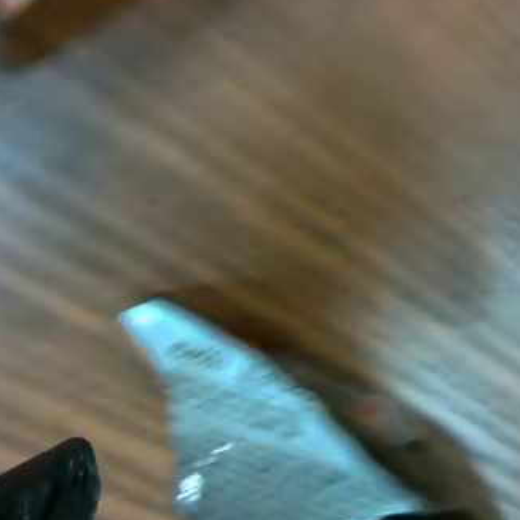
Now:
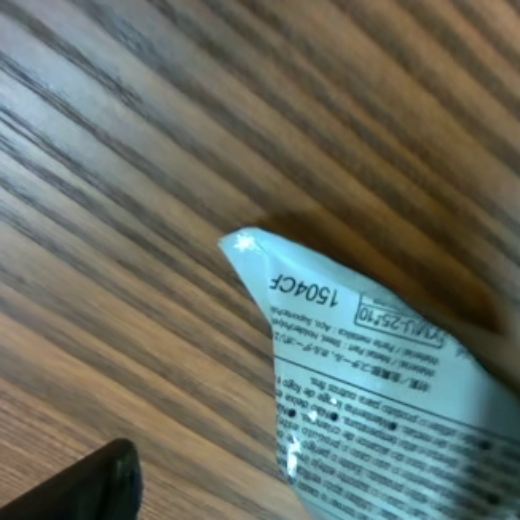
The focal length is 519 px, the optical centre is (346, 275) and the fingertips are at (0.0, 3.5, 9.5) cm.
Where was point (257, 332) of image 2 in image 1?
[152, 395]
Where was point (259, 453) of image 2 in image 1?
[156, 501]
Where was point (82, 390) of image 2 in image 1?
out of view
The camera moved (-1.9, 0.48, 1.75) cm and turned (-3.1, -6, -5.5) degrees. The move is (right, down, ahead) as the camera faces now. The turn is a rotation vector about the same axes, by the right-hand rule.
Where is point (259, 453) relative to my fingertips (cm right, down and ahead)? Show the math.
Same point in image 1: (156, 501)
Lens distortion: small
Corrected for the turn = (156, 501) rotated by (3.1, 6, 5.5) degrees = (201, 446)
Shift in x = 201 - 259 = -58 px
Pixels from centre = 201 - 346 = -145 px
Depth = (focal length × move right - pixels from centre × move ahead) / shift = (519 × (-1.9) - (-145) × 1.75) / (-58) = (-986.1 - (-253.75)) / (-58) = -732.35 / (-58) = 12.6 cm
Right of the camera = (x - centre x) × depth / focal length = (259 - 346) × 12.6 / 519 = -2.1 cm
Down from the camera = (y - centre y) × depth / focal length = (453 - 275) × 12.6 / 519 = 4.3 cm
From the fingertips = (right, down, depth) - fingertips = (-2.1, 4.3, 12.6) - (0.0, 3.5, 9.5) = (-2.1, 0.8, 3.1) cm
Between the fingers? no
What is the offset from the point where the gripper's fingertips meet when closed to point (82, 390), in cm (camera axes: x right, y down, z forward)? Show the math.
Same point in image 1: out of view, so can't triangulate
Depth by eye ≈ 12.6 cm
Right of the camera = (x - centre x) × depth / focal length = (82 - 346) × 12.6 / 519 = -6.4 cm
Down from the camera = (y - centre y) × depth / focal length = (390 - 275) × 12.6 / 519 = 2.8 cm
From the fingertips = (right, down, depth) - fingertips = (-6.4, 2.8, 12.6) - (0.0, 3.5, 9.5) = (-6.4, -0.7, 3.1) cm
Between the fingers? no
